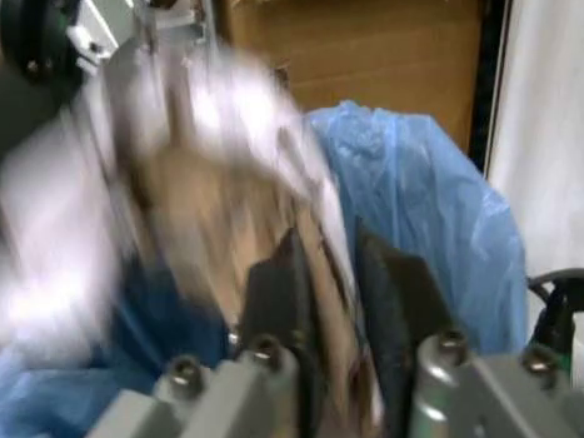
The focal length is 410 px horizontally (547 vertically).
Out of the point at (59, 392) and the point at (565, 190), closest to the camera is the point at (59, 392).
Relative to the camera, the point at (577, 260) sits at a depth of 42.7 centimeters.
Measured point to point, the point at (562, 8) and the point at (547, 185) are 13.0 centimeters apart.
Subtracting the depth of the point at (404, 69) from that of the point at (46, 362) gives -38.8 centimeters.
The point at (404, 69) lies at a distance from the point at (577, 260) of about 26.8 centimeters.
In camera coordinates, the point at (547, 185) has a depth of 42.9 centimeters.
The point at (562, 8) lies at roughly 38.5 centimeters from the camera.
